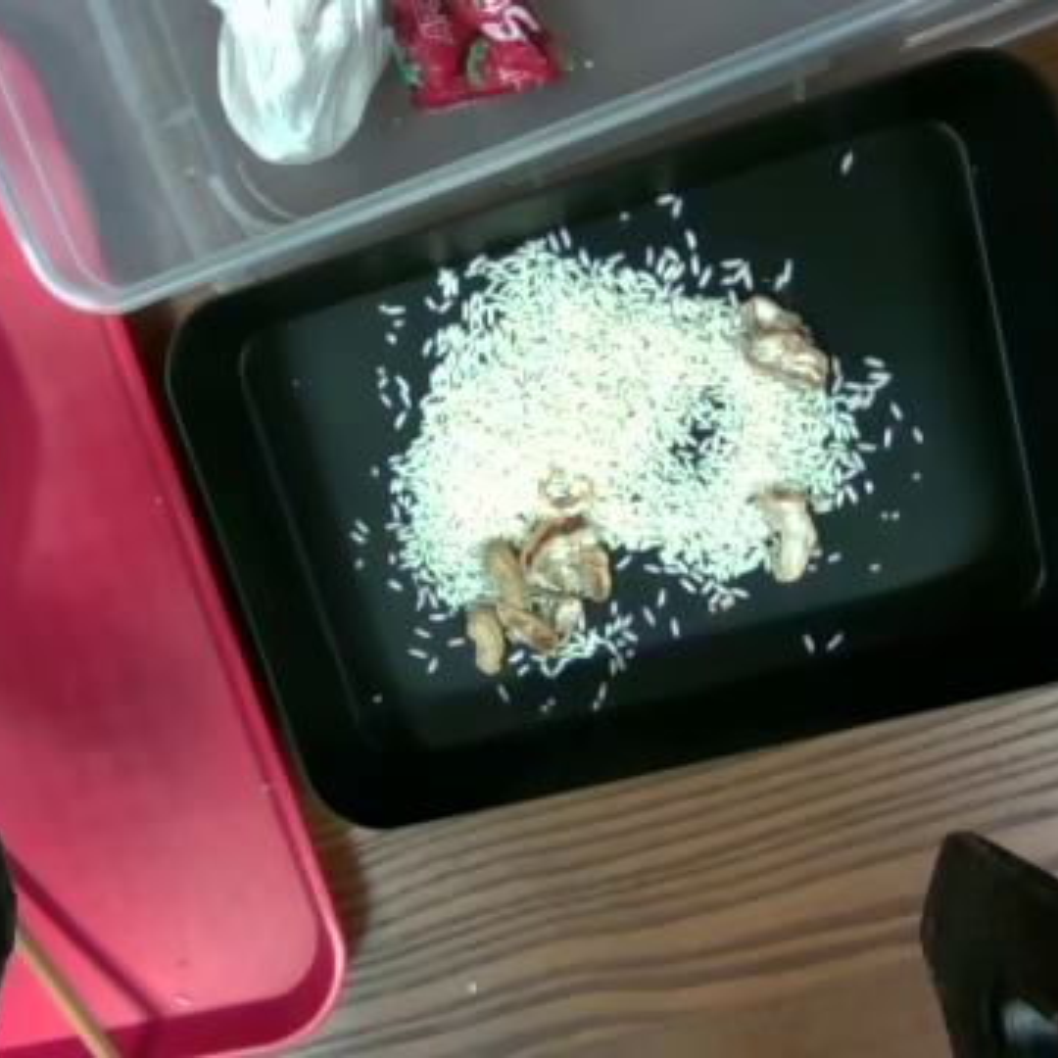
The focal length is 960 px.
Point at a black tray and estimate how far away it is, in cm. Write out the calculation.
Position in the image: (897, 186)
Opposite edges: (580, 179), (763, 744)
Apparent size = √((763 - 580)² + (744 - 179)²) = 594 px
Physical size ≈ 19.7 cm
Depth = focal length × physical size / apparent size = 960 × 19.7 / 594 = 31.8 cm
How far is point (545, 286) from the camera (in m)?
0.32
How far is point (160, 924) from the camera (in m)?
0.39
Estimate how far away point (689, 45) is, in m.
0.29
